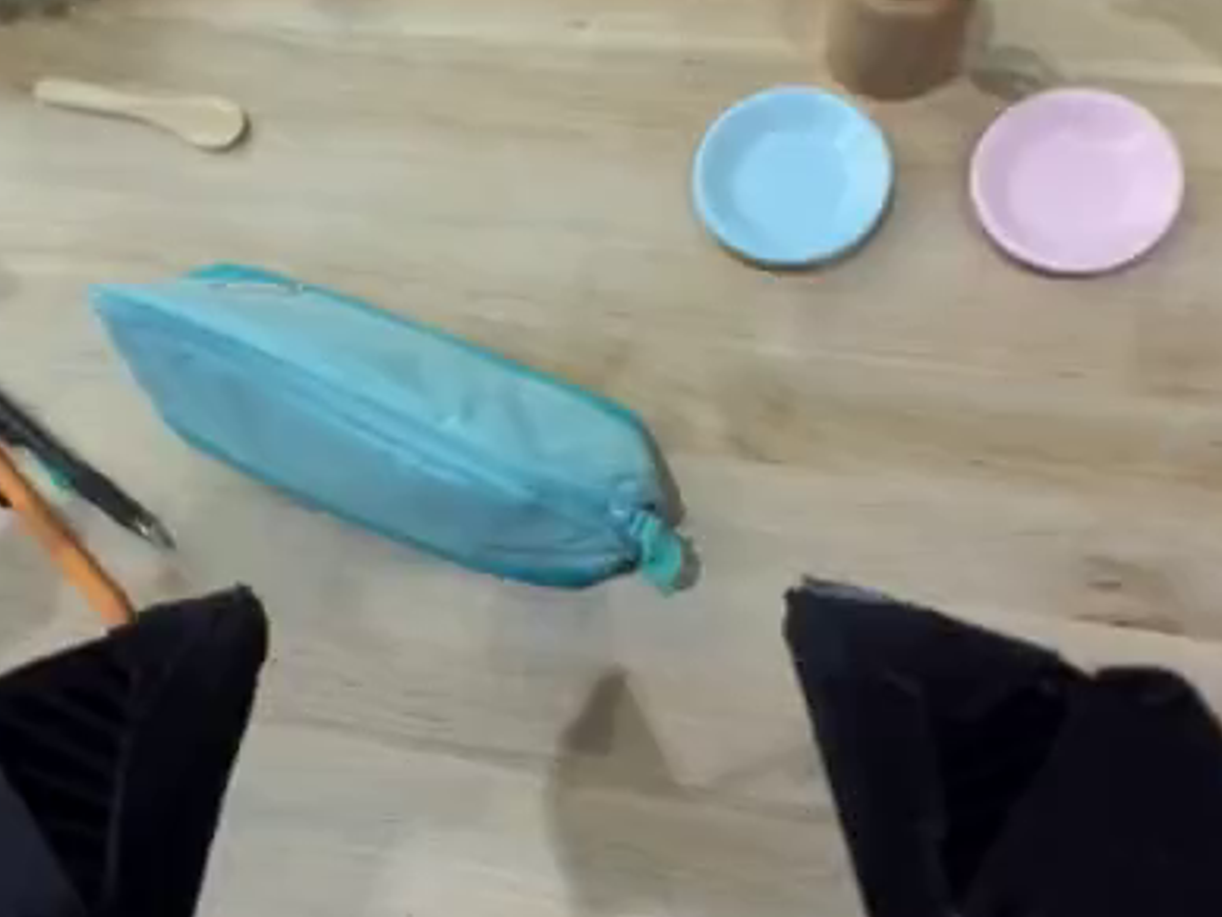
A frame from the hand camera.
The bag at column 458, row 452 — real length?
234 mm
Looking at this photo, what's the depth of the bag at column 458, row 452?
389 mm
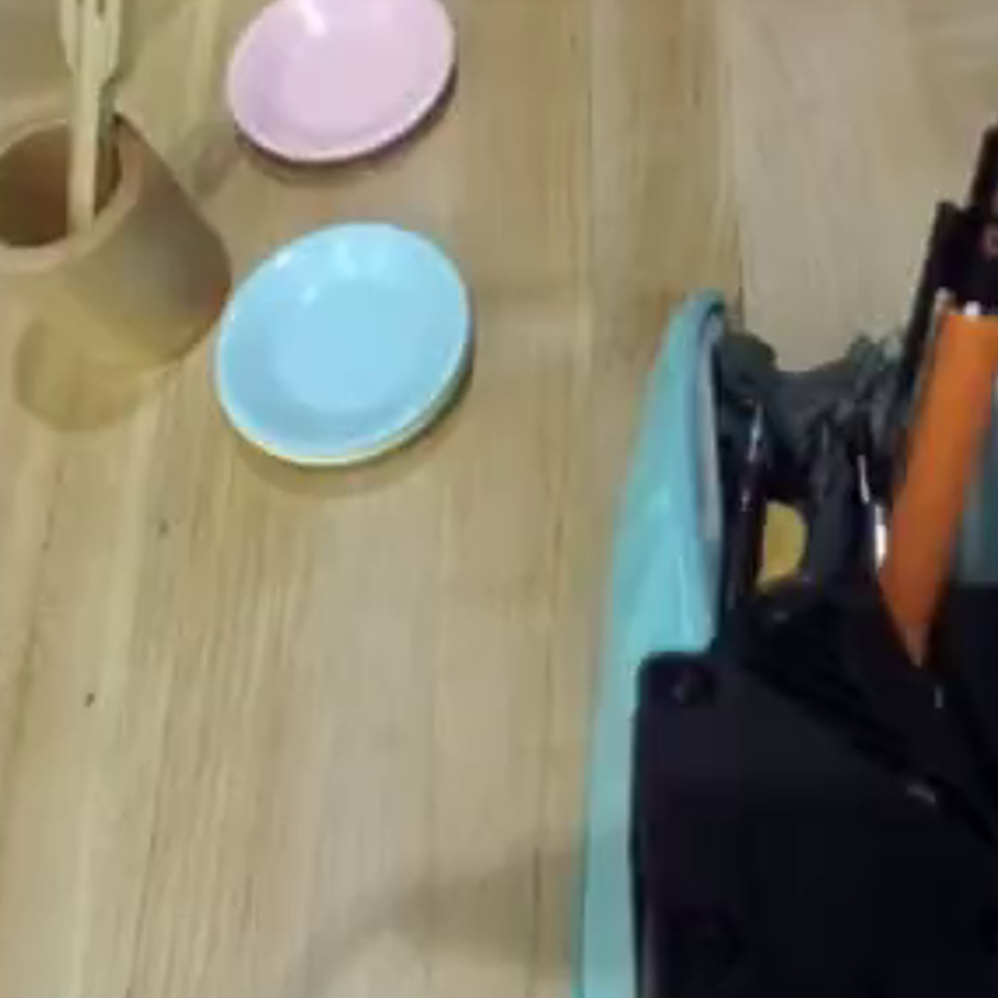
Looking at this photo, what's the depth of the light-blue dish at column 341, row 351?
385 mm
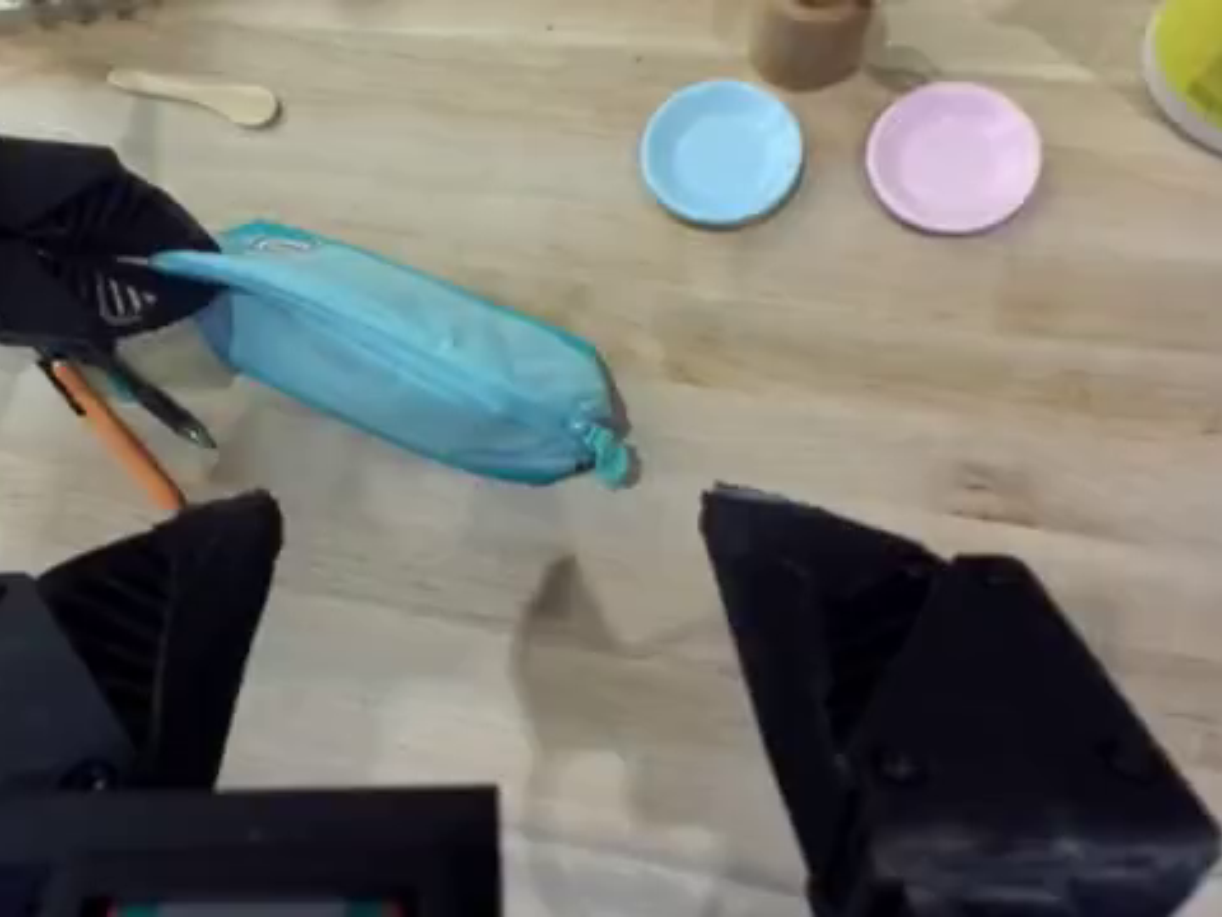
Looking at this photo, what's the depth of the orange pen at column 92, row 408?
508 mm
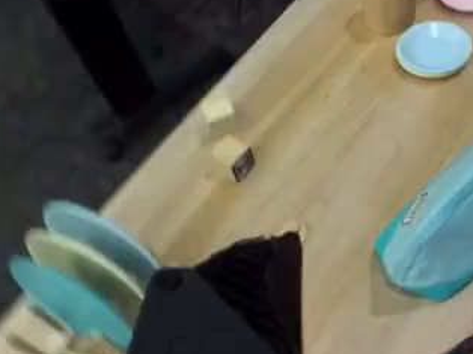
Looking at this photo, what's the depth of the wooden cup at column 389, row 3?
593 mm
